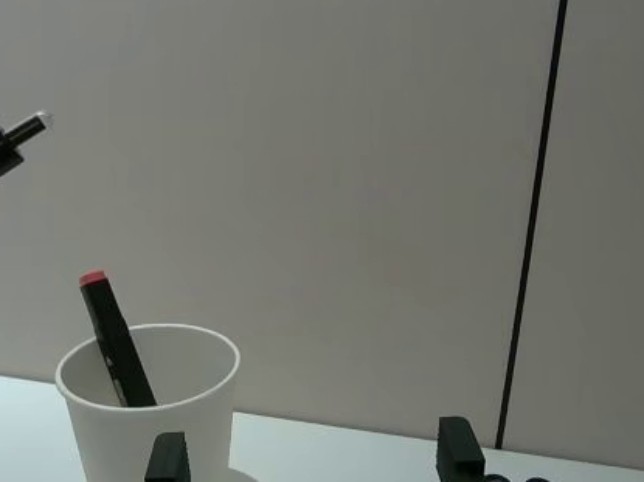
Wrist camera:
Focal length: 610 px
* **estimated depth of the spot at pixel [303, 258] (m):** 0.415
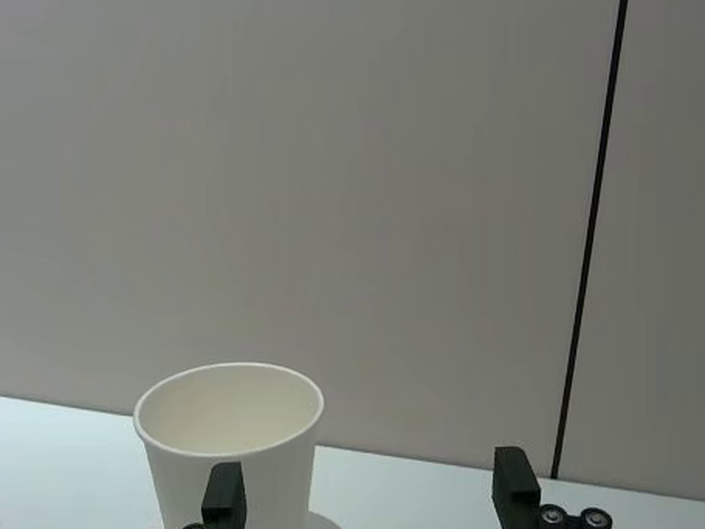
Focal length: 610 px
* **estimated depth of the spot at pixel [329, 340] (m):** 0.432
